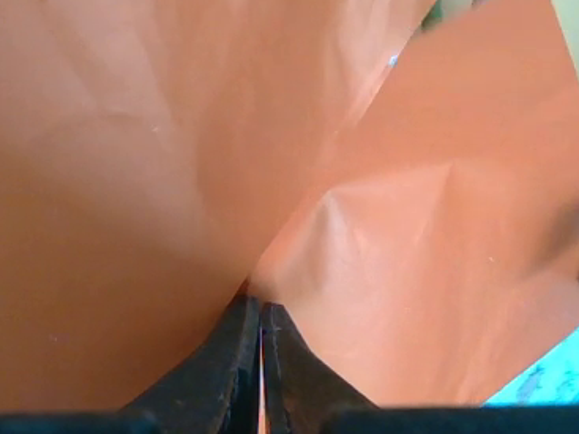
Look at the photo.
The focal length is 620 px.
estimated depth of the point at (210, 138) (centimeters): 12.7
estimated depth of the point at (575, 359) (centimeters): 30.0
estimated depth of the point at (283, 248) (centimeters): 14.9
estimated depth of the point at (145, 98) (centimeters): 11.5
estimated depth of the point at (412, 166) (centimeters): 16.6
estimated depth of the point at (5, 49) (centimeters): 9.8
